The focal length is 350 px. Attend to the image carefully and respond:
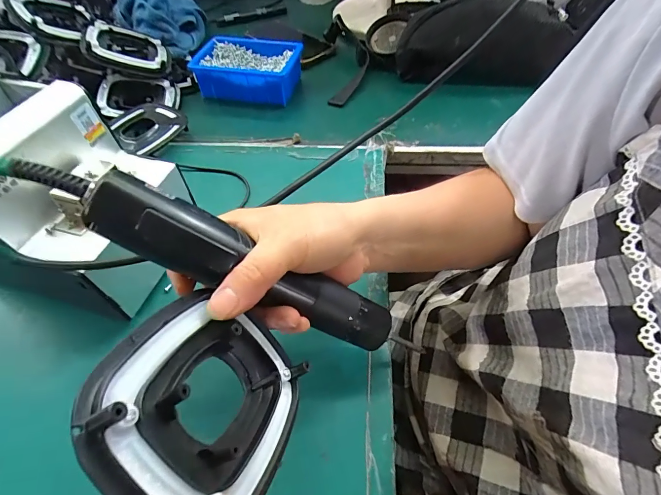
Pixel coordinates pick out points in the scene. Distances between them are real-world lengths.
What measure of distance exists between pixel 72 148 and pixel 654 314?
0.41 meters

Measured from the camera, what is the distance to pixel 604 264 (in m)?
0.21

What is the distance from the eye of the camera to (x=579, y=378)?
22.6 cm

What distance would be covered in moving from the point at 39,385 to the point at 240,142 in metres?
0.33

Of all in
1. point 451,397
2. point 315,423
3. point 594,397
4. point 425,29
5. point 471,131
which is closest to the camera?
point 594,397

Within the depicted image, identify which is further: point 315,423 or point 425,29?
point 425,29

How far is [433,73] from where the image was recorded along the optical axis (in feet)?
1.79

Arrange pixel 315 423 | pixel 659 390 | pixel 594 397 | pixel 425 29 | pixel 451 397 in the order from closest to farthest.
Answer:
pixel 659 390 < pixel 594 397 < pixel 315 423 < pixel 451 397 < pixel 425 29

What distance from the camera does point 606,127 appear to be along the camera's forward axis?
224 millimetres

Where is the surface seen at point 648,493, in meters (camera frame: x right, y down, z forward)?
(0.160, 0.124, 0.178)

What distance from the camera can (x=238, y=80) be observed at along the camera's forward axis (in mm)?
502

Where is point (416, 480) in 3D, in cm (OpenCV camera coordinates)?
(9.6, 26.1, 39.4)

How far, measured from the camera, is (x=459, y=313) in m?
0.40

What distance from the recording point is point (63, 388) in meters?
0.28

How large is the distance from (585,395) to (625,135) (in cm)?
16.3

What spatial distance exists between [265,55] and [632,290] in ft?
1.81

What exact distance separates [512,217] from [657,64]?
5.62 inches

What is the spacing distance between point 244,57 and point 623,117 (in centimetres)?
51.4

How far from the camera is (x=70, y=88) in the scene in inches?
10.95

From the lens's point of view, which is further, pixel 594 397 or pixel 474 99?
pixel 474 99

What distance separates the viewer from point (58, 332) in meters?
0.30

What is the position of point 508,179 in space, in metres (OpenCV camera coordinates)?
(0.159, -0.061, 0.316)

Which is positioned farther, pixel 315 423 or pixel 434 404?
pixel 434 404
